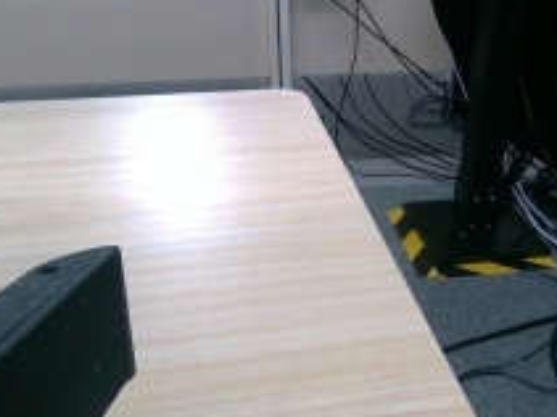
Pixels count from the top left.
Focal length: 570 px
- I'm trying to figure out how much farther back the spot at <439, 291> is than the spot at <3, 180>. Any idea?
- From the viewpoint, the spot at <439, 291> is farther than the spot at <3, 180> by approximately 0.834 meters.
- Please give distance of the spot at <3, 180> from the spot at <223, 14>.
- As the crow flies, the spot at <3, 180> to the spot at <223, 14> is 1.237 meters.
- If I'm looking through this camera, how far away is the spot at <518, 11>?
- The spot at <518, 11> is at a depth of 1.045 meters.
- which is deeper the spot at <494, 178> or the spot at <223, 14>
- Of the pair the spot at <494, 178> and the spot at <223, 14>, the one farther out is the spot at <223, 14>.
- Tell me the distance from the viewpoint to the spot at <518, 252>.
- The spot at <518, 252> lies at roughly 1.183 meters from the camera.
- quick q: the spot at <518, 199> under 0.7 meters from the cam? Yes or no?
- No.
- Estimate, in the real 3D scene, the distance from the spot at <439, 291> to the spot at <494, 178>.
- The distance from the spot at <439, 291> to the spot at <494, 178> is 0.279 meters.
